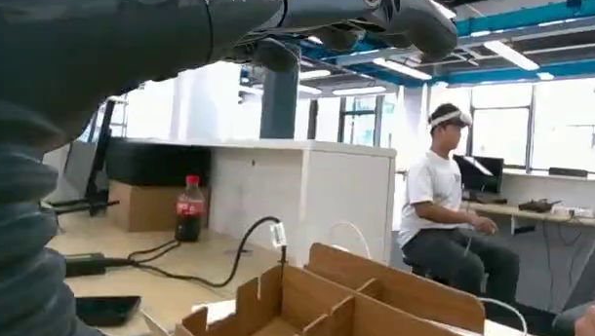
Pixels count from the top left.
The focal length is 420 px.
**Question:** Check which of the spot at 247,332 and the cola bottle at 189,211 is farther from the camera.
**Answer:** The cola bottle at 189,211 is farther.

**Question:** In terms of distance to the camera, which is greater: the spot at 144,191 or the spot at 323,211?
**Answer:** Probably the spot at 144,191.

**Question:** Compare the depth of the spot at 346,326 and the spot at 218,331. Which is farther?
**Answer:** My answer is the spot at 218,331.

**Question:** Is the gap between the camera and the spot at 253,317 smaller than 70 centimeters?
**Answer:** Yes

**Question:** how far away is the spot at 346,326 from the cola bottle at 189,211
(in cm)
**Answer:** 72.3 centimeters or so.

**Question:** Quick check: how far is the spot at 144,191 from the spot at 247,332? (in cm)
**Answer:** Best guess: 80.0 centimeters.

